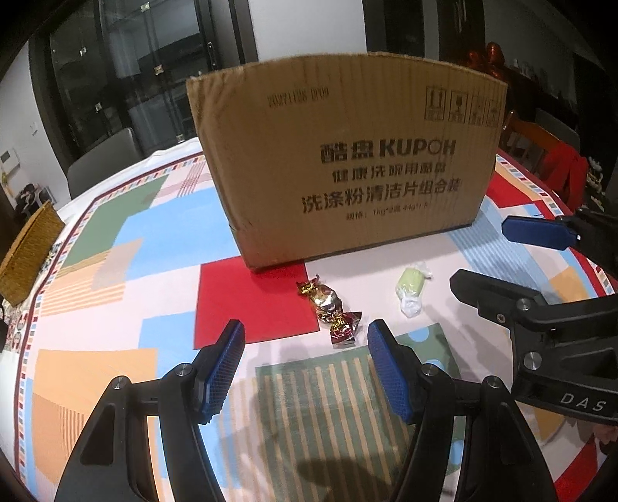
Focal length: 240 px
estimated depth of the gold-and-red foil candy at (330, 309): 15.2 cm.
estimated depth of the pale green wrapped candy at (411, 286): 16.1 cm.
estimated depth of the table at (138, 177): 42.8 cm.
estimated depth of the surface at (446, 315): 15.3 cm.
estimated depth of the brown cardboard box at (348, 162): 13.6 cm.
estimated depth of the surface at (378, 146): 13.0 cm.
